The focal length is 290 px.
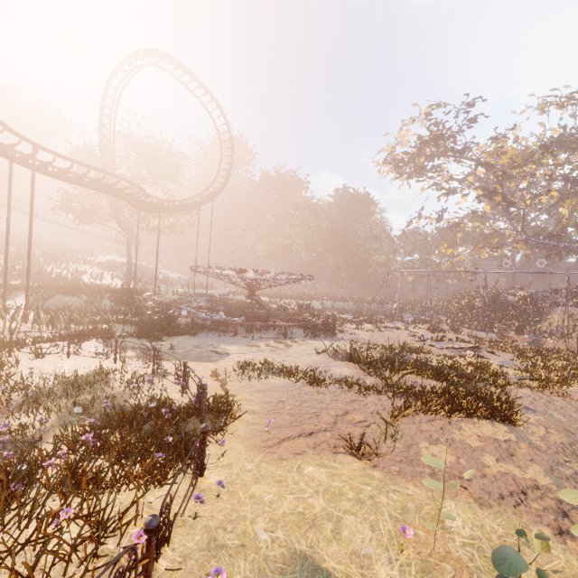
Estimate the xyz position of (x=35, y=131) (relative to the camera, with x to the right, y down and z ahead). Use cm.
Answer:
(-6470, -4025, 7381)

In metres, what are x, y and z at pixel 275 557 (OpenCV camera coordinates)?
(-0.18, 3.48, 3.74)

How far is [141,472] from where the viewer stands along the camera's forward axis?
4.74 metres

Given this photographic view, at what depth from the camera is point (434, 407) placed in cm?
817

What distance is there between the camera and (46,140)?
78.9 m

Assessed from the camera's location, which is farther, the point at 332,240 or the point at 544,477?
the point at 332,240

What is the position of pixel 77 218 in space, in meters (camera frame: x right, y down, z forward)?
(-25.14, -8.42, 34.31)

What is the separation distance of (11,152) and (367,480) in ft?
74.4

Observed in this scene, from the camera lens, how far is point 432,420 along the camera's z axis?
812 cm

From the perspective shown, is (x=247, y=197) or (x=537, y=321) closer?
(x=537, y=321)

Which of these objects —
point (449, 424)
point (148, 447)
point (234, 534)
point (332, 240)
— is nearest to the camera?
point (234, 534)

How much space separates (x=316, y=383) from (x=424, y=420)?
136 inches

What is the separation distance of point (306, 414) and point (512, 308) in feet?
107

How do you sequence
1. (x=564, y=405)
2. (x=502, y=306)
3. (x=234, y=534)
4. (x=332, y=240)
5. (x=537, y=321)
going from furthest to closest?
(x=332, y=240)
(x=502, y=306)
(x=537, y=321)
(x=564, y=405)
(x=234, y=534)

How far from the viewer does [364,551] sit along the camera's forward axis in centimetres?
397

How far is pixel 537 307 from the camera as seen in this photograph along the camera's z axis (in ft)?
98.3

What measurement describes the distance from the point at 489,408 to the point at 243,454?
7.22 metres

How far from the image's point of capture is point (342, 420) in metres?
7.70

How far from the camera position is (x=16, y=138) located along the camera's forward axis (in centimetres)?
6506

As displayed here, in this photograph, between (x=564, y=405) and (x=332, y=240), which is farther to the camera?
(x=332, y=240)

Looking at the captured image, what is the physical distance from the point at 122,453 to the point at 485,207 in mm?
41407

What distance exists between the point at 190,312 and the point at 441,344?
67.0ft

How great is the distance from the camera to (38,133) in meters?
77.2
